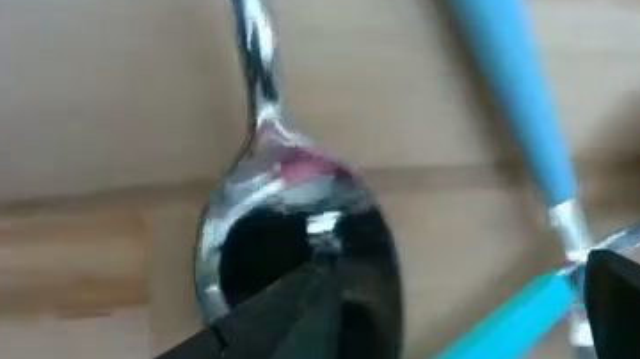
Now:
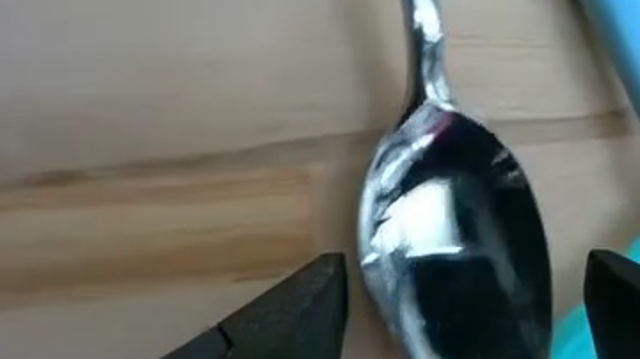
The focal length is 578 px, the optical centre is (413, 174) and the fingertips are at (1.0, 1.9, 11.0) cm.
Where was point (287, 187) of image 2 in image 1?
[121, 232]
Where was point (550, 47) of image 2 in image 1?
[430, 94]
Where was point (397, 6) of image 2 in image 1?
[232, 34]
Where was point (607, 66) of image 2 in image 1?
[496, 115]
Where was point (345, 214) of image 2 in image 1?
[184, 260]
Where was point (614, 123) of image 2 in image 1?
[500, 175]
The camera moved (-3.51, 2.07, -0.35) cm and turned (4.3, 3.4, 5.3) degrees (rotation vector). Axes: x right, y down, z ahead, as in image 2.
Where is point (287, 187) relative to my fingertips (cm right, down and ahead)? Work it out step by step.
Same point in image 1: (121, 232)
Lens distortion: small
Corrected for the turn = (121, 232) rotated by (-4.3, -3.4, -5.3) degrees = (82, 309)
Disparity in x = 82 - 287 = -205 px
Pixels from centre = 82 - 413 = -331 px
Depth = (focal length × move right - pixels from centre × move ahead) / disparity = (578 × (-3.51) - (-331) × (-0.35)) / (-205) = (-2028.78 - 115.85) / (-205) = -2144.63 / (-205) = 10.5 cm
Right of the camera = (x - centre x) × depth / focal length = (287 - 413) × 10.5 / 578 = -2.3 cm
Down from the camera = (y - centre y) × depth / focal length = (187 - 174) × 10.5 / 578 = 0.2 cm
Offset = (right, down, depth) - fingertips = (-2.3, 0.2, 10.5) - (1.0, 1.9, 11.0) = (-3.3, -1.7, -0.5) cm
Between the fingers? maybe
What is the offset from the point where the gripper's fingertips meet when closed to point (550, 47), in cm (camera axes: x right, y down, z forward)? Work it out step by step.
Same point in image 1: (430, 94)
Lens distortion: small
Corrected for the turn = (430, 94) rotated by (-4.3, -3.4, -5.3) degrees = (390, 138)
Disparity in x = 390 - 550 = -160 px
Pixels from centre = 390 - 413 = -23 px
Depth = (focal length × move right - pixels from centre × move ahead) / disparity = (578 × (-3.51) - (-23) × (-0.35)) / (-160) = (-2028.78 - 8.05) / (-160) = -2036.83 / (-160) = 12.7 cm
Right of the camera = (x - centre x) × depth / focal length = (550 - 413) × 12.7 / 578 = 3.0 cm
Down from the camera = (y - centre y) × depth / focal length = (47 - 174) × 12.7 / 578 = -2.8 cm
Offset = (right, down, depth) - fingertips = (3.0, -2.8, 12.7) - (1.0, 1.9, 11.0) = (2.0, -4.7, 1.7) cm
Between the fingers? no
